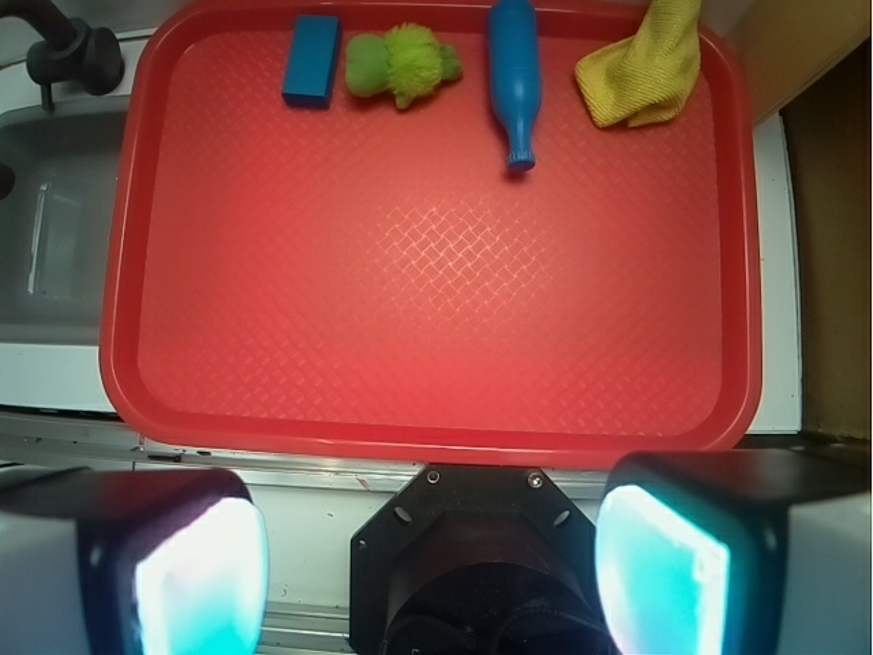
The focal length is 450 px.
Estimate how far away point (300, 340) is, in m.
0.279
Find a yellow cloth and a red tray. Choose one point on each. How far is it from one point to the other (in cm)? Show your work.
Yellow cloth: at (644, 74), depth ≈ 25.5 cm
Red tray: at (411, 440), depth ≈ 26.3 cm
Difference across the image ≈ 25.7 cm
Depth difference = 26.3 - 25.5 = 0.8 cm
Total distance = √(difference across the image² + depth difference²) = √(25.7² + 0.8²) = 25.7 cm
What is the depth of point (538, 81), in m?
0.264
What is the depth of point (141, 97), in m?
0.282
